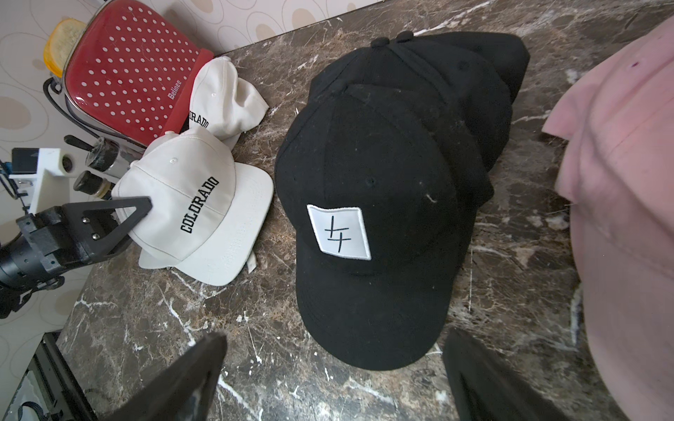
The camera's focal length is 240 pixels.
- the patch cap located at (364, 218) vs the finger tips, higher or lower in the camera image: higher
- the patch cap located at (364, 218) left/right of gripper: right
